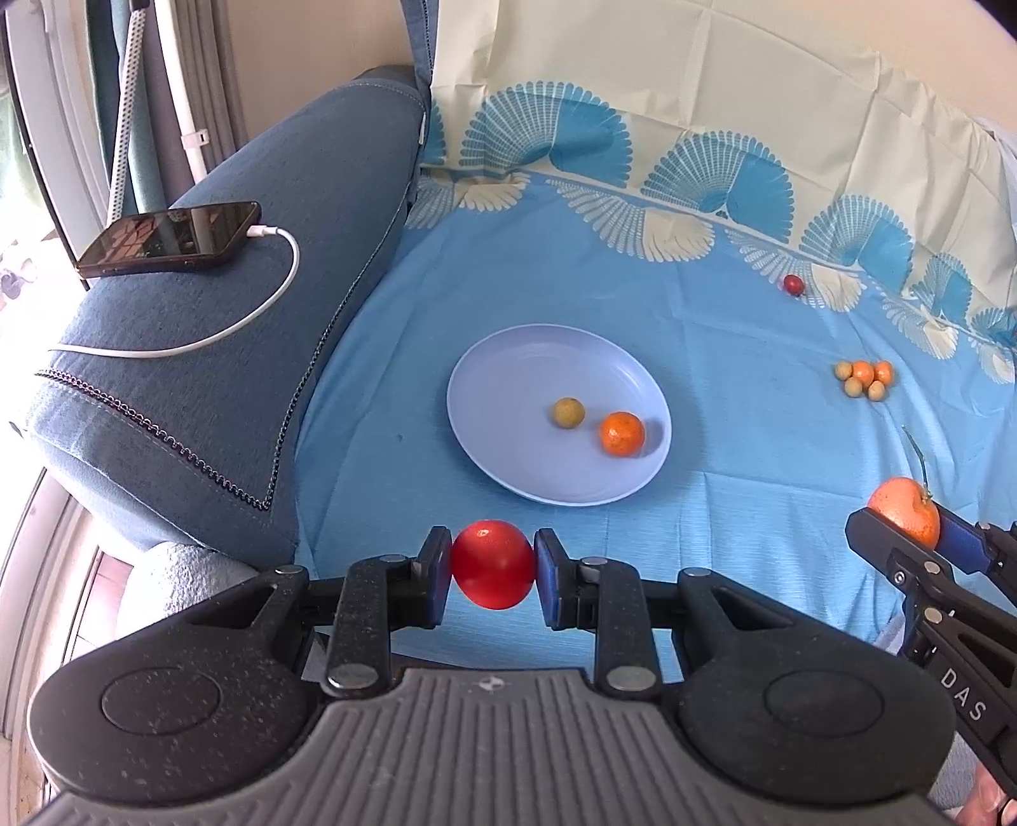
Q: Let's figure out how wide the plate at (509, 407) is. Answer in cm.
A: Approximately 20.2 centimetres.
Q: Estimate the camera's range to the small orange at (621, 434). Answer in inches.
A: The depth is 15.3 inches.
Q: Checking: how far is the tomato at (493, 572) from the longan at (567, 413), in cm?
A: ~29.2 centimetres
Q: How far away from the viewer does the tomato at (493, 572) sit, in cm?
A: Roughly 12.7 centimetres.
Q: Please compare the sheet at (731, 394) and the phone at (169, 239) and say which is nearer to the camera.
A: The phone sits closer.
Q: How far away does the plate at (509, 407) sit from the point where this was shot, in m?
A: Close to 0.420 metres.
